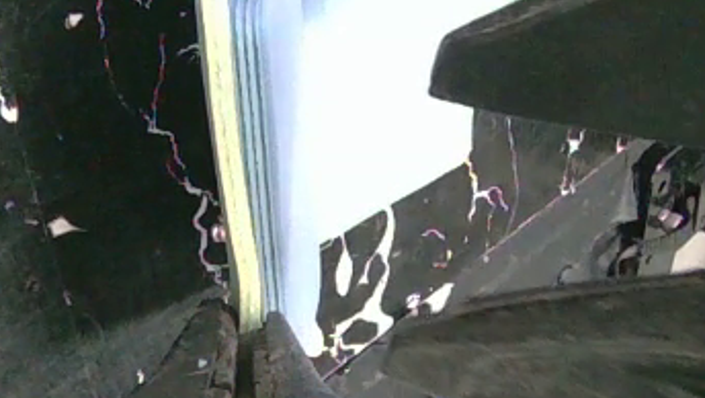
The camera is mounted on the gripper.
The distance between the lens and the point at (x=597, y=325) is 111 mm.
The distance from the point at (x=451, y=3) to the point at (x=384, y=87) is 31 mm.
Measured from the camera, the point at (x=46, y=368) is 188 mm away.
